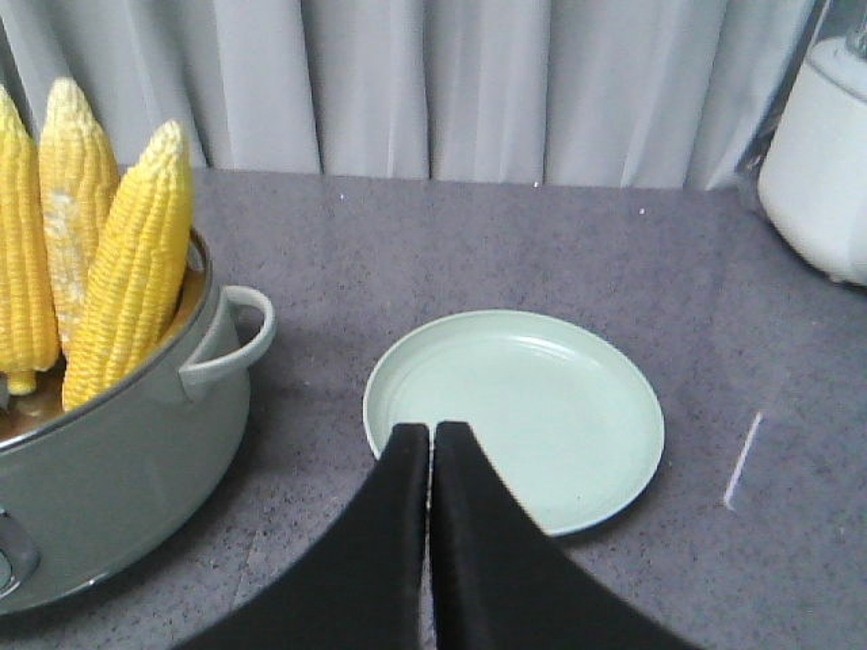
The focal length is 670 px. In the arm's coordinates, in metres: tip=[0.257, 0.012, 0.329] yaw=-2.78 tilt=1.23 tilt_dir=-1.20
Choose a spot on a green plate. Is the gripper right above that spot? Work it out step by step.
Green plate: at (543, 405)
Where the gripper would land: below the image
Gap right in the image: about 0.077 m
Gap up in the image: about 0.243 m
Image right, in the arm's axes = (cos(yaw), sin(yaw)) = (cos(-2.78), sin(-2.78)) = (-0.935, -0.354)
Image up, in the arm's axes = (-sin(yaw), cos(yaw)) = (0.354, -0.935)
Move = gap right * image right + gap up * image up = 0.077 * (-0.935, -0.354) + 0.243 * (0.354, -0.935) = (0.014, -0.254) m
Goal = tip + move = (0.257, 0.012) + (0.014, -0.254) = (0.271, -0.242) m
Distance to move = sqrt(0.014^2 + (-0.254)^2) = 0.254 m
Lined up (within 0.02 m)? 0.254 >= 0.02, so no
